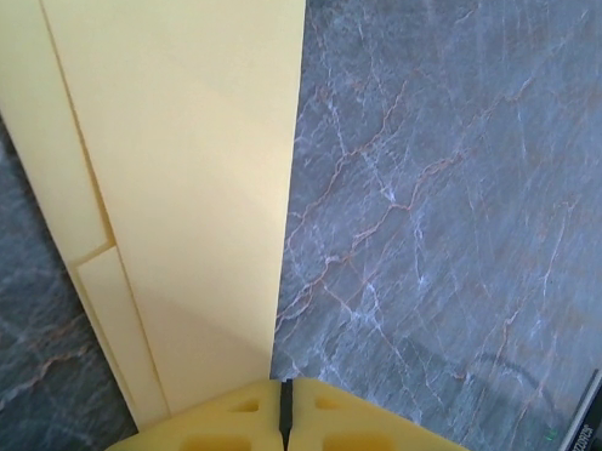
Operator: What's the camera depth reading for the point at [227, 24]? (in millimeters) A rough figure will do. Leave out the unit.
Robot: 73
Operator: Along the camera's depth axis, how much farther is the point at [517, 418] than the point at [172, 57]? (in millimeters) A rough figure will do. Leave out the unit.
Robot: 162
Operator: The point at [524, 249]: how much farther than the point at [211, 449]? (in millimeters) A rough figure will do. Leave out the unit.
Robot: 127
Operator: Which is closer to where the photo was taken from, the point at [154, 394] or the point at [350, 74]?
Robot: point at [154, 394]
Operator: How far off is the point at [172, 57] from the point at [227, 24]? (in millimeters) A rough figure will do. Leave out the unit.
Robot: 12
